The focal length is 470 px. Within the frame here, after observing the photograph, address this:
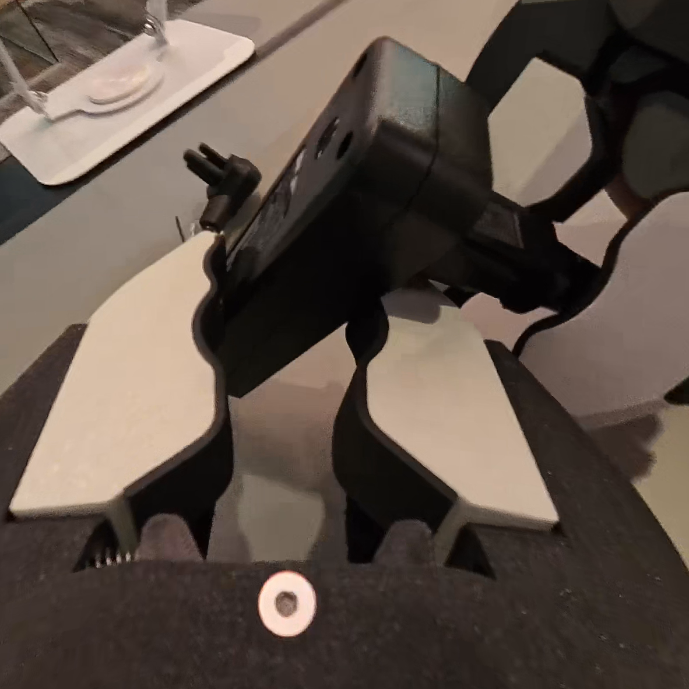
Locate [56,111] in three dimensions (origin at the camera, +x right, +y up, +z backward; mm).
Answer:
(-268, 216, -378)

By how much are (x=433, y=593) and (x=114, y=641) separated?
0.033 meters

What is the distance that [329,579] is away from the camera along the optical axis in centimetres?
5.6

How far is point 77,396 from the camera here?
75 mm

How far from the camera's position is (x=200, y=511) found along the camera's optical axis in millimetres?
78

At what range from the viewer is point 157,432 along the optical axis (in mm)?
72

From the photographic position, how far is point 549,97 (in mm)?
107

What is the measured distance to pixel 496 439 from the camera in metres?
0.078

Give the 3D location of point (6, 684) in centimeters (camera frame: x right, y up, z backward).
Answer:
(-3.2, -3.1, -4.5)

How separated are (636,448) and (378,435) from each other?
0.500 ft

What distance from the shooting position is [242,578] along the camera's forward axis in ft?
0.180

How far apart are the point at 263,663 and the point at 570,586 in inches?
1.44

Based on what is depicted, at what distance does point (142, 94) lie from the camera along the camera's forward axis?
367 millimetres

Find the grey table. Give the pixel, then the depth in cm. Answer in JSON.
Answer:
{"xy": [340, 6], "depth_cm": 40.1}
